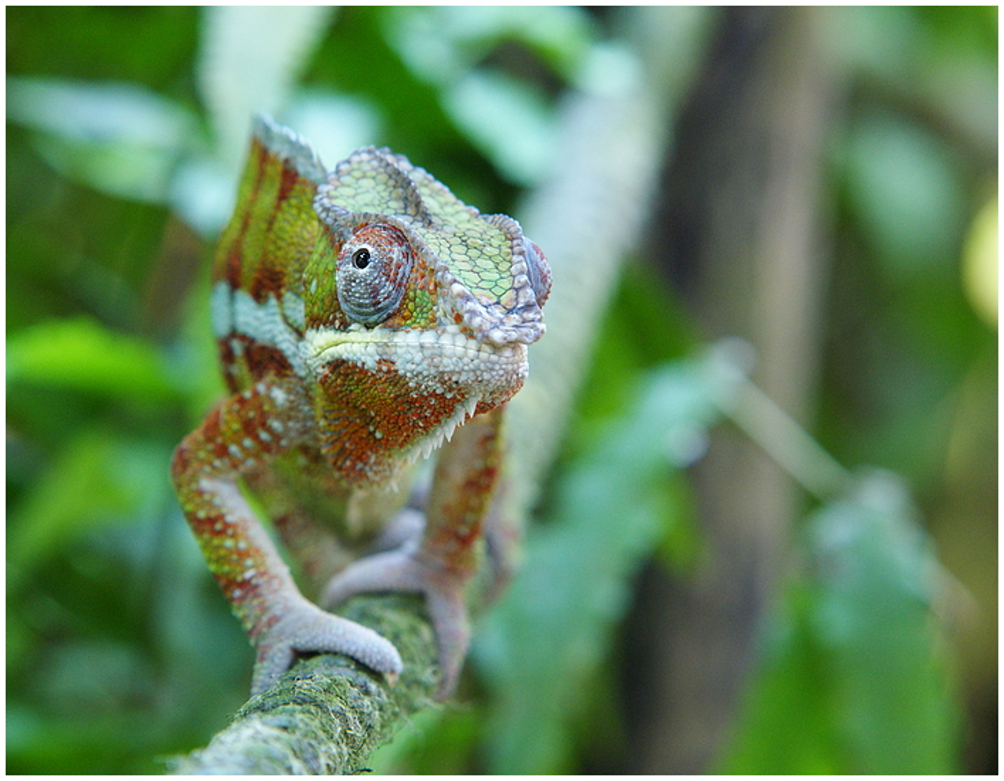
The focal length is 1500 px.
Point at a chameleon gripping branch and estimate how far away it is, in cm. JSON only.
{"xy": [355, 396], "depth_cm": 20.1}
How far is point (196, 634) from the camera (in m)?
0.300
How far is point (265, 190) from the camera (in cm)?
22.3
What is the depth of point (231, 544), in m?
0.209
